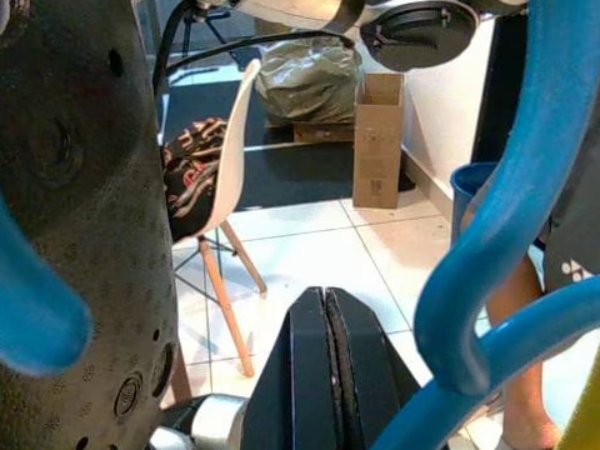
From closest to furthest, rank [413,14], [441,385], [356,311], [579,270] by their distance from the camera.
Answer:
[441,385]
[356,311]
[413,14]
[579,270]

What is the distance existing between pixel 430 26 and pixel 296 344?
0.286m

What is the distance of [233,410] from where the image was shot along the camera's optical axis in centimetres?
43.1

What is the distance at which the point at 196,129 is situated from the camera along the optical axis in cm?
108.6

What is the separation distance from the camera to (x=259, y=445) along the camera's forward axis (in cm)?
7.0

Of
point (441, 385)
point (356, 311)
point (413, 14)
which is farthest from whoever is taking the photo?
point (413, 14)

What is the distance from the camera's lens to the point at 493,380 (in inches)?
2.54

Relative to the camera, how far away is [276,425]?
0.072m

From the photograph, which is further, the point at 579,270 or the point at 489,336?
the point at 579,270

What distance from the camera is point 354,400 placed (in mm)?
73

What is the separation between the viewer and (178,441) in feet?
1.176

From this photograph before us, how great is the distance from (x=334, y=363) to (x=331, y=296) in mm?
19

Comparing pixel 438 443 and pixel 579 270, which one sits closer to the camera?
pixel 438 443

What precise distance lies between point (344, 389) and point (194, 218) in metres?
1.040

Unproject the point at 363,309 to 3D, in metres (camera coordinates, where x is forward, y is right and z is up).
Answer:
(0.091, 0.011, -0.015)

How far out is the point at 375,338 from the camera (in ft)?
0.273

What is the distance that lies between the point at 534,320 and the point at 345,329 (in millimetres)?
29

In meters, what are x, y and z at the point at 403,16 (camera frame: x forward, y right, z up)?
(0.315, 0.063, 0.127)

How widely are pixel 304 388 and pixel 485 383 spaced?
26mm

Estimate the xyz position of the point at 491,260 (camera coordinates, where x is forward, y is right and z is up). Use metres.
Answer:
(0.058, 0.022, -0.004)

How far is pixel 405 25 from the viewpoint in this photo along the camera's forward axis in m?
0.317

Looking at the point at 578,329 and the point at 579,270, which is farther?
the point at 579,270
